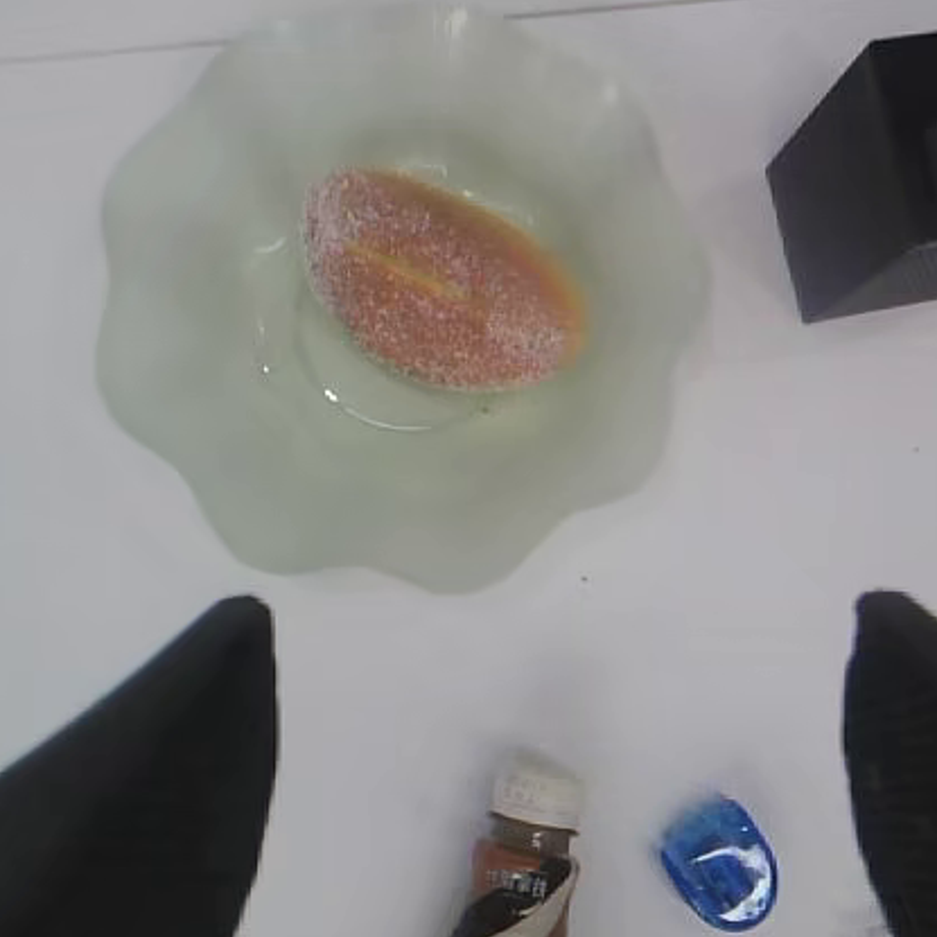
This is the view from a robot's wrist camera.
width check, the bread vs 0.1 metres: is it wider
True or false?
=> False
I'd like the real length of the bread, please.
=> 0.110 metres.
